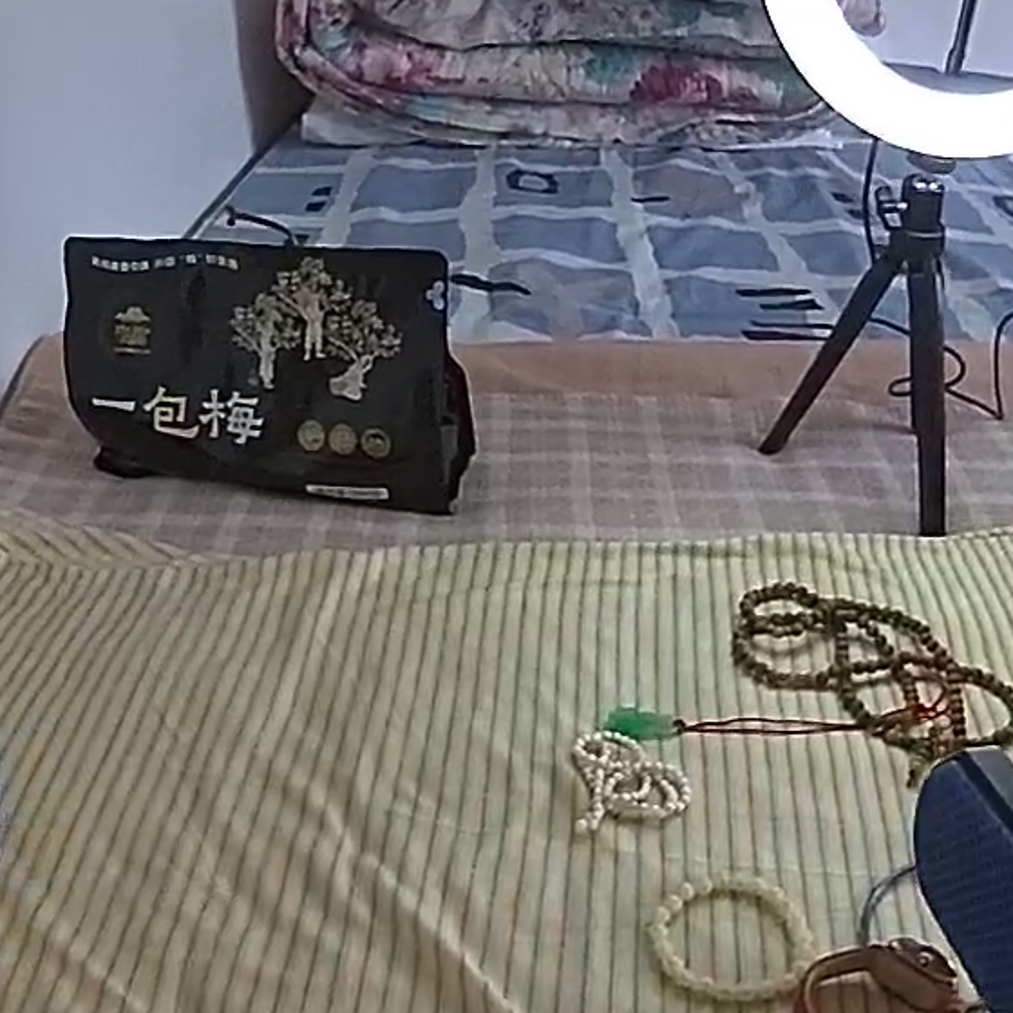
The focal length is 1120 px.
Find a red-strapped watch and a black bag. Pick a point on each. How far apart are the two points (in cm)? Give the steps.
Red-strapped watch: pixel (914, 975), depth ≈ 33.4 cm
Black bag: pixel (302, 371), depth ≈ 61.2 cm
Offset across the image ≈ 33.1 cm
Depth offset = 61.2 - 33.4 = 27.8 cm
Straight-line distance = √(offset across the image² + depth offset²) = √(33.1² + 27.8²) = 43.2 cm
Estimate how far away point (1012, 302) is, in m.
0.914
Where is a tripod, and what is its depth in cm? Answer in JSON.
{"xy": [914, 248], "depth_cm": 57.4}
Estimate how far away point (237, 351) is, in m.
0.619
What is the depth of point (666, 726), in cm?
47.3
